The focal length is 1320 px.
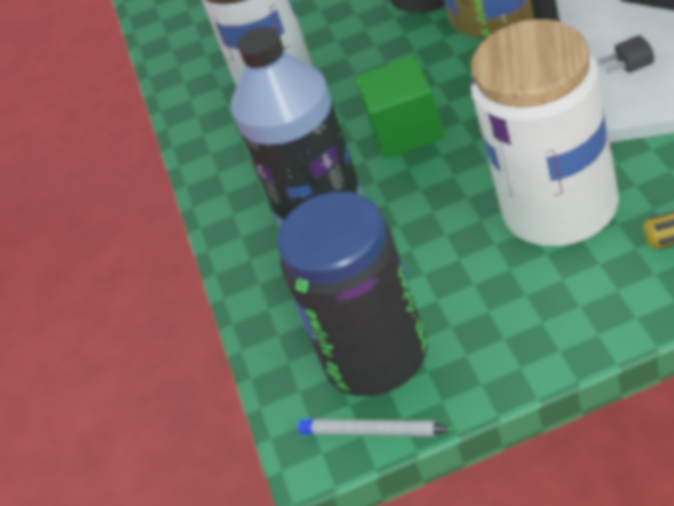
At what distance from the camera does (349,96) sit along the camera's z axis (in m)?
1.093

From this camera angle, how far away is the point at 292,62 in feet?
2.990

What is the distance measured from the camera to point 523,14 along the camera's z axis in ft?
3.553

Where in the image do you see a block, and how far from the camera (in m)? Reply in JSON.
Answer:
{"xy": [399, 106], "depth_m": 0.994}

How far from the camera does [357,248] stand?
78.5cm

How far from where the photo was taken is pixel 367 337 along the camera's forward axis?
82.2 centimetres

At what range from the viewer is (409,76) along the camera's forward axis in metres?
1.010

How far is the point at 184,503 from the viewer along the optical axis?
6.466 feet

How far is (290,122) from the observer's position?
35.75 inches
